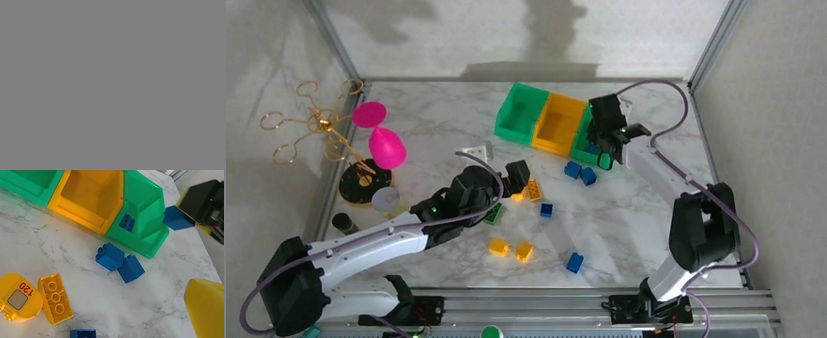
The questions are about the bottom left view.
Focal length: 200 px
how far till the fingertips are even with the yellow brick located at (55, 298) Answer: 0.119 m
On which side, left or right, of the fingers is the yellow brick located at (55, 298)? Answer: left
